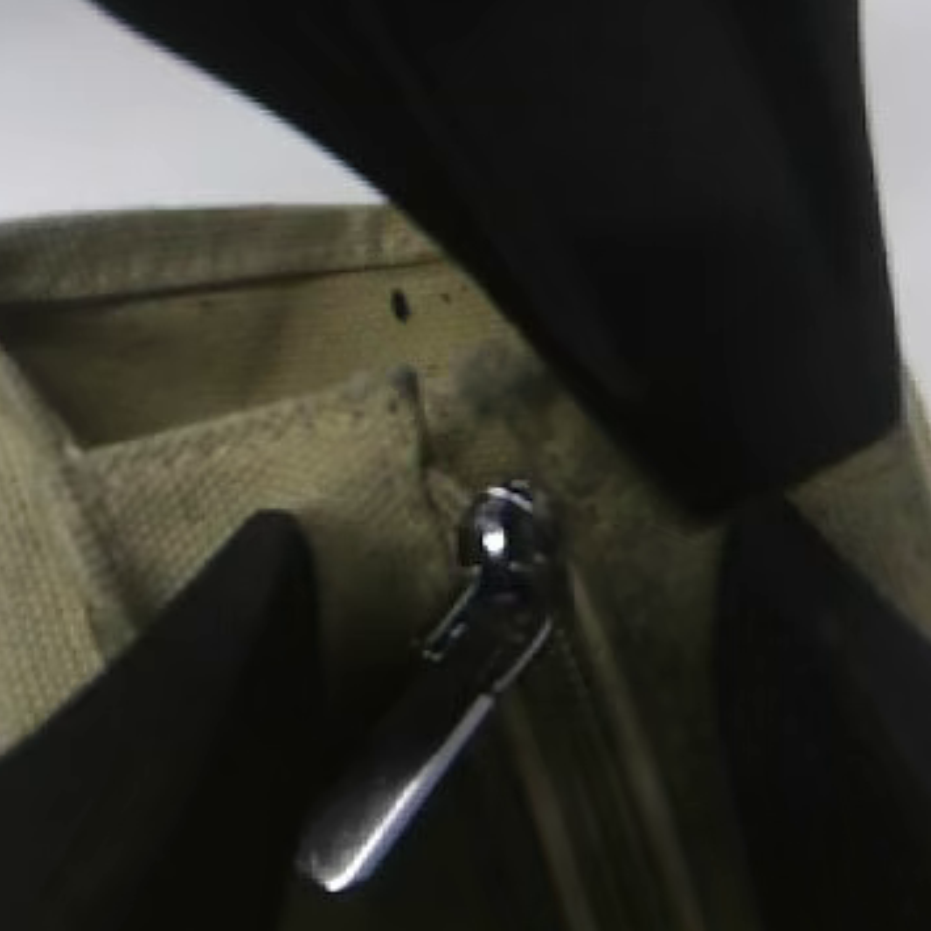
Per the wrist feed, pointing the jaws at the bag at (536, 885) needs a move down.
